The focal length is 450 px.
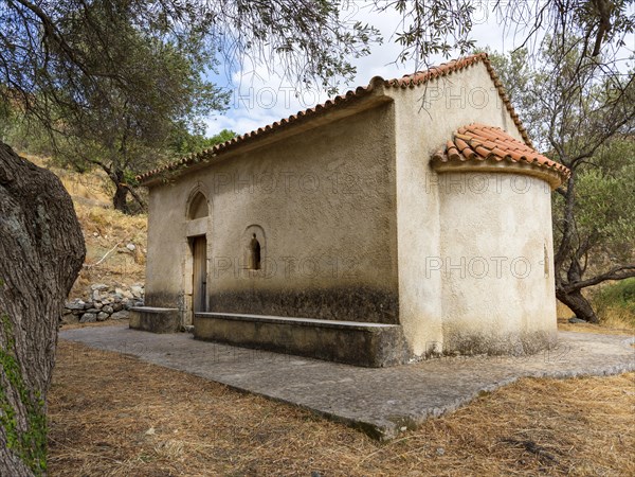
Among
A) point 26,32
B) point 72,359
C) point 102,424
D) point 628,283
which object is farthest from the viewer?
point 628,283

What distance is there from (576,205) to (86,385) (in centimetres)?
1267

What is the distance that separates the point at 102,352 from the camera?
7504mm

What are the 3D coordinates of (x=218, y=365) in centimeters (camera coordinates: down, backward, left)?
(171, -609, 134)

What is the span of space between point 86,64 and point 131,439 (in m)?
4.75

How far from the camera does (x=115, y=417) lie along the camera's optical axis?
12.9ft

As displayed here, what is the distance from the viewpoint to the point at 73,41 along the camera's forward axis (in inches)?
226

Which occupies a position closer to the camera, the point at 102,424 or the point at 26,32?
the point at 102,424

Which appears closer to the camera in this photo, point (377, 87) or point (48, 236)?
point (48, 236)

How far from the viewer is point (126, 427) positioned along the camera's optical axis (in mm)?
3631

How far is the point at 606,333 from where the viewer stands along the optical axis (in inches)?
374

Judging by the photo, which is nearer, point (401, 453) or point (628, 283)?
point (401, 453)

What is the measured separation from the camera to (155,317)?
10.1 m

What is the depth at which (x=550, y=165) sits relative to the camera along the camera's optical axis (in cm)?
681

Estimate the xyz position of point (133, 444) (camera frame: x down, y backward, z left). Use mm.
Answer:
(1490, -3264, 1330)

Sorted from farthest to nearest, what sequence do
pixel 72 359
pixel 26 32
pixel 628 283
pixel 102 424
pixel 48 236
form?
pixel 628 283, pixel 72 359, pixel 26 32, pixel 102 424, pixel 48 236

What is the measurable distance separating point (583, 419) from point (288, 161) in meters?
5.72

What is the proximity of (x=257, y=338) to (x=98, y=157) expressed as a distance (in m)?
3.92

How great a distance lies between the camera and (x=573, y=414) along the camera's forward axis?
4.01 metres

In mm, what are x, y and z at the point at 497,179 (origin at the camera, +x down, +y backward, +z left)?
(-863, -6625, -2652)

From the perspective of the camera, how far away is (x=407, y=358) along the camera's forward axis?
604cm

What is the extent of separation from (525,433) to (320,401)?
5.63 ft

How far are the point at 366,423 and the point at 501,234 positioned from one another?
4.17 m
